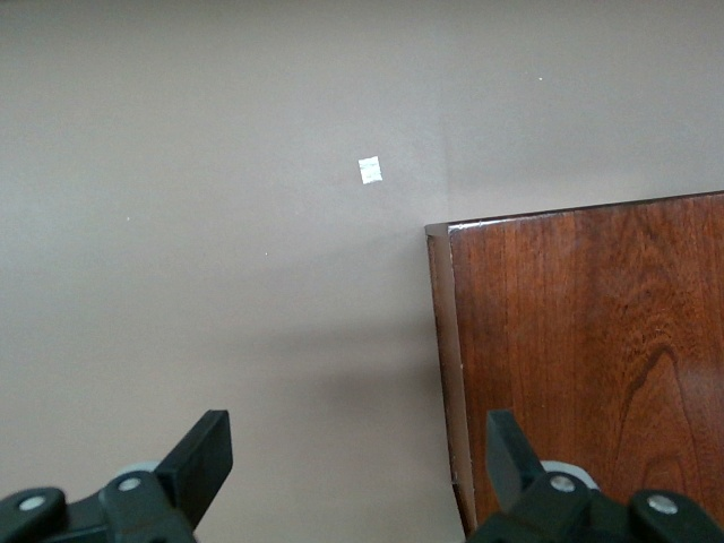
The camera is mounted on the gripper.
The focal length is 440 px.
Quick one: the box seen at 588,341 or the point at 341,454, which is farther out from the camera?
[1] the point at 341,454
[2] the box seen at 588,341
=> [1]
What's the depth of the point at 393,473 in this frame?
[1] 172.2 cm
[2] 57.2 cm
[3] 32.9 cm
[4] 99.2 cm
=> [2]
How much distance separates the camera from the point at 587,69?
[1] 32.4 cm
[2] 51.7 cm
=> [2]
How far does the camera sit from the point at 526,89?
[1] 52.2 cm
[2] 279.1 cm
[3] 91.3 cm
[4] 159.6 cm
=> [1]
